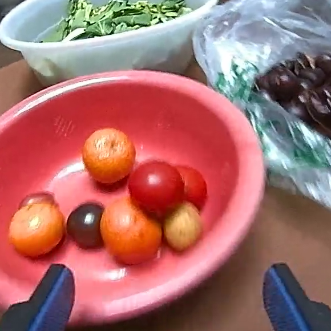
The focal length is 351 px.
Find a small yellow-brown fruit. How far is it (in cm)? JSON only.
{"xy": [182, 226], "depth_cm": 20.6}
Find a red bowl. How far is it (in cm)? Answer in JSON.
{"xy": [29, 137], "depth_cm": 25.2}
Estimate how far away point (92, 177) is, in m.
0.250
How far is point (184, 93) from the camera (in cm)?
24.5
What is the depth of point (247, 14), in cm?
26.5
